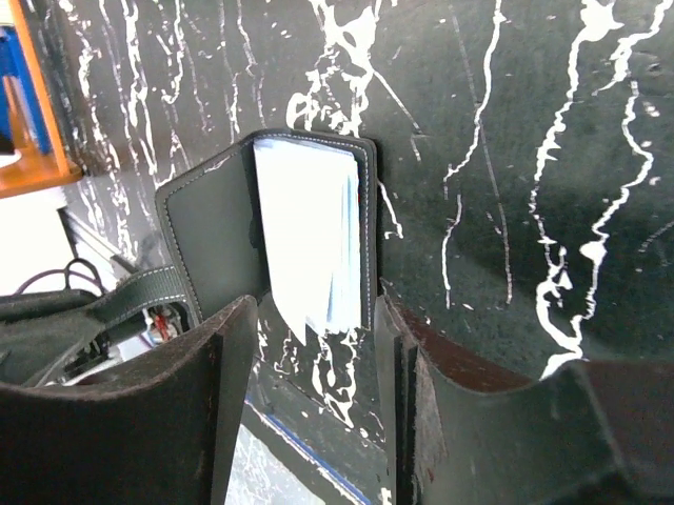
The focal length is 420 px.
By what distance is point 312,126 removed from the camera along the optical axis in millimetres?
208

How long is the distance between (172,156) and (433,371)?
310mm

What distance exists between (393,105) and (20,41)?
0.466 m

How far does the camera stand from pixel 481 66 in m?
0.141

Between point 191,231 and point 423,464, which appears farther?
point 191,231

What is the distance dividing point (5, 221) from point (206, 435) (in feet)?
2.436

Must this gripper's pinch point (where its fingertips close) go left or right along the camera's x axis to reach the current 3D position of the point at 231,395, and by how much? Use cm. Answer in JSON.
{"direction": "left", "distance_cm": 1.9}

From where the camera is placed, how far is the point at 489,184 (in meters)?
0.154

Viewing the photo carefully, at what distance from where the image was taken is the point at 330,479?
33.4 centimetres

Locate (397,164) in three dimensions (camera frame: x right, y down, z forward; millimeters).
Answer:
(26, -40, 180)

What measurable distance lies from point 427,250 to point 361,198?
3.9 cm

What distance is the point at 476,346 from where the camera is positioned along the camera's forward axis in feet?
0.608

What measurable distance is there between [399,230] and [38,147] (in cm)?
56.8

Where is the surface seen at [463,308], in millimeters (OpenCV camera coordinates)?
(56, 23, 183)

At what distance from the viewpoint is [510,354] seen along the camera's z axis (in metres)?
0.174

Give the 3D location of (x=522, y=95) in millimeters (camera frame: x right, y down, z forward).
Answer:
(61, -53, 135)

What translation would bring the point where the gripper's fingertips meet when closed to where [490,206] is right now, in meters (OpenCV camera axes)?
(0.066, -0.036, 0.008)

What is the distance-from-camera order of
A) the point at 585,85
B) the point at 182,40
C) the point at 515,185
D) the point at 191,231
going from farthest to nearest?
the point at 182,40, the point at 191,231, the point at 515,185, the point at 585,85

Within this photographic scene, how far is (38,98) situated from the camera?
454 mm

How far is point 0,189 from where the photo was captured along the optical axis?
0.452 metres

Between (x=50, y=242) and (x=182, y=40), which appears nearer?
(x=182, y=40)

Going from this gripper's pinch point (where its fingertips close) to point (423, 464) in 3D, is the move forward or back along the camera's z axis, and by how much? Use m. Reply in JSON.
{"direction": "back", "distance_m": 0.073}

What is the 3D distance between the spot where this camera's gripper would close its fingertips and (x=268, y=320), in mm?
175

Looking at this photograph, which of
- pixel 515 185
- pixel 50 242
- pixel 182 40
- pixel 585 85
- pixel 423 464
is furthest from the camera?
pixel 50 242

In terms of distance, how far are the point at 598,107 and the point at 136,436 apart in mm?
142

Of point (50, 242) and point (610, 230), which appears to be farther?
point (50, 242)

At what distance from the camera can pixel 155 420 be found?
0.201ft
